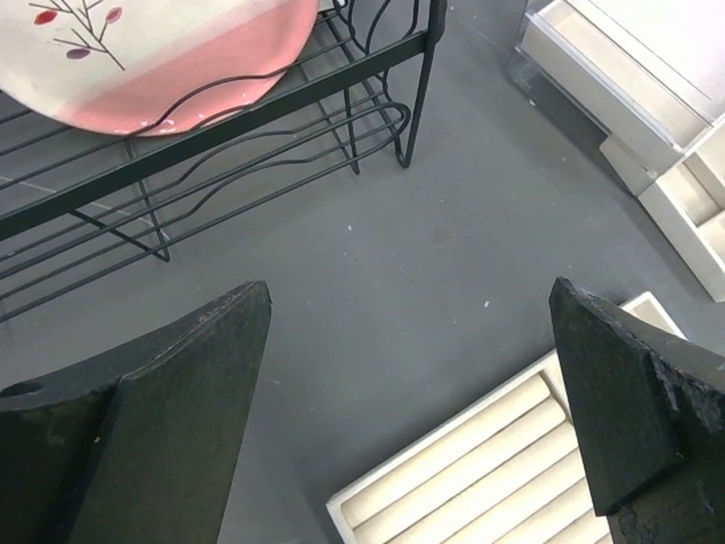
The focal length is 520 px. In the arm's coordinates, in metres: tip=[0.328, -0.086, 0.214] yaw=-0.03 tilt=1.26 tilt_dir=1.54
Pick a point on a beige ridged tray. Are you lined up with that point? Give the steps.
Beige ridged tray: pixel (496, 476)
Where the gripper would land, going straight down: (414, 374)
Offset right in the picture ≈ 0.047 m
Offset up in the picture ≈ -0.058 m
Picture right, in the arm's axes = (cos(yaw), sin(yaw)) = (cos(-0.03), sin(-0.03)) = (1.000, -0.030)
Picture up, in the arm's axes = (-sin(yaw), cos(yaw)) = (0.030, 1.000)
Move = offset right * picture right + offset up * picture up = 0.047 * (1.000, -0.030) + (-0.058) * (0.030, 1.000) = (0.045, -0.059) m
Goal = tip + move = (0.328, -0.086) + (0.045, -0.059) = (0.373, -0.145) m
Distance to move = sqrt(0.045^2 + (-0.059)^2) = 0.074 m
Lined up (within 0.02 m)? 0.074 >= 0.02, so no
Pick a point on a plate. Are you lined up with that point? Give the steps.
Plate: pixel (111, 14)
Where the gripper would land, going straight down: (414, 374)
Offset right in the picture ≈ -0.178 m
Offset up in the picture ≈ 0.194 m
Picture right, in the arm's axes = (cos(yaw), sin(yaw)) = (cos(-0.03), sin(-0.03)) = (1.000, -0.030)
Picture up, in the arm's axes = (-sin(yaw), cos(yaw)) = (0.030, 1.000)
Move = offset right * picture right + offset up * picture up = -0.178 * (1.000, -0.030) + 0.194 * (0.030, 1.000) = (-0.172, 0.199) m
Goal = tip + move = (0.328, -0.086) + (-0.172, 0.199) = (0.156, 0.113) m
Distance to move = sqrt((-0.172)^2 + 0.199^2) = 0.263 m
Lined up (within 0.02 m)? 0.263 >= 0.02, so no
